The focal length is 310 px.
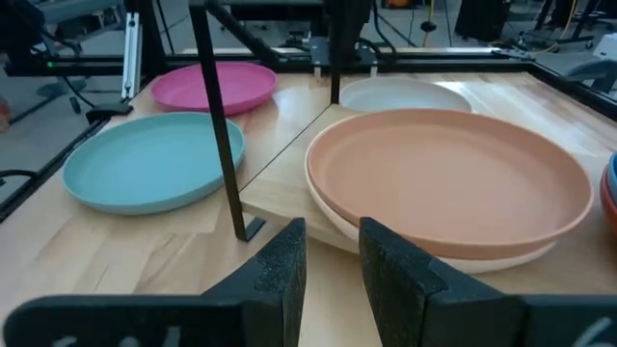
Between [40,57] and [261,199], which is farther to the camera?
[40,57]

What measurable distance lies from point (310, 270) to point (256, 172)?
13.6 cm

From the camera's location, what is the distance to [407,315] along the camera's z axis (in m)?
0.07

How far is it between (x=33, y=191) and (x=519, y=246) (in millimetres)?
403

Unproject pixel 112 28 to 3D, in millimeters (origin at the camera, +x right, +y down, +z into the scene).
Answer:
(-1654, -1259, 2642)

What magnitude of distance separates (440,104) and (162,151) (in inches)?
15.46

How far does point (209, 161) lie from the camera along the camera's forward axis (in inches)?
13.68

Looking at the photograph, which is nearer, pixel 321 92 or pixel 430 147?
pixel 430 147

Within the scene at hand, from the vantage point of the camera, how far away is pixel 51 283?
0.726 ft

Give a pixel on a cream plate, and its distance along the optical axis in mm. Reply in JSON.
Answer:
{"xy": [345, 226], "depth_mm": 188}

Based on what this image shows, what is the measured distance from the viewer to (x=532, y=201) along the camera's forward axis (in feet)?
0.67

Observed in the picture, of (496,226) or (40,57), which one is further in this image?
(40,57)

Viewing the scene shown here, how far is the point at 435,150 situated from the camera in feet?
0.85

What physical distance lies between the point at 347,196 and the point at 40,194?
29.7 cm

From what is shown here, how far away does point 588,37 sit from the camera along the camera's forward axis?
3387 millimetres

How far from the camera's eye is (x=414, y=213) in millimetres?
206

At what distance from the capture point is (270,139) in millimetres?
388

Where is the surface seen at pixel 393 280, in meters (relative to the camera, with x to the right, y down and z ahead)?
(0.021, 0.025, 0.074)
